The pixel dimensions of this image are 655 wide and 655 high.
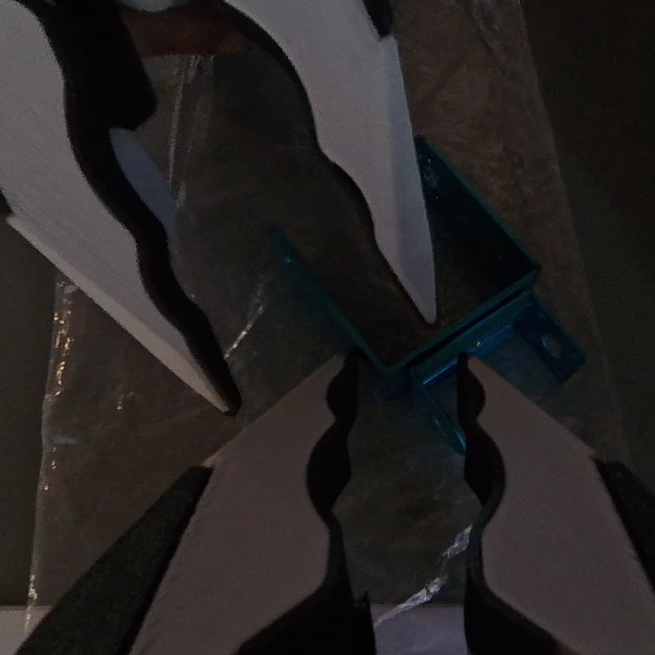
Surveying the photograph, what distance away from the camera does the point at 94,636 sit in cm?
6.6

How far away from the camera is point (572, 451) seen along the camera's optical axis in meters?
0.088

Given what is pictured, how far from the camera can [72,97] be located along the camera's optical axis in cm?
12.1

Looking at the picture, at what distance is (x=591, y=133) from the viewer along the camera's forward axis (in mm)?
189

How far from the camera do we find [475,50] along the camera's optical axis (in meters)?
0.212

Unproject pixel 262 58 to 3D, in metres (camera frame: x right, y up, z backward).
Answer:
(-0.021, 0.099, -0.224)

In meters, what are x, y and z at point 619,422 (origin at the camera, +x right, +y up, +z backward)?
(0.091, -0.029, -0.144)

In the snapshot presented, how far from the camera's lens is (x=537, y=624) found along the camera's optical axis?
57mm

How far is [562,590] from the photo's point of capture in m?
0.061

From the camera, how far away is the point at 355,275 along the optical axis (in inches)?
7.04

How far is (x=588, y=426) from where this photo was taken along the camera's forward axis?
0.474 feet
